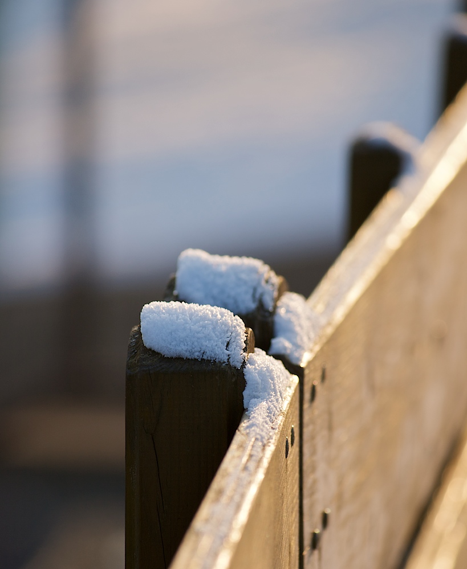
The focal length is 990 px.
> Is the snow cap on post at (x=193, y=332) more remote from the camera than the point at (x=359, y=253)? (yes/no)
no
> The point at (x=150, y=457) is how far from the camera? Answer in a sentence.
That's 795mm.
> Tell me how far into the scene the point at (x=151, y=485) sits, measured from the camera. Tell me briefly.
About 799mm.
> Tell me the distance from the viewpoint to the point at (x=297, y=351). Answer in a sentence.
It's about 900mm away.
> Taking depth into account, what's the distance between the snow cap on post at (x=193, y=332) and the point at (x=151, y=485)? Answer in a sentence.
It comes to 128mm.
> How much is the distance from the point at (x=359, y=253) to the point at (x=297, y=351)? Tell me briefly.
About 305mm apart.
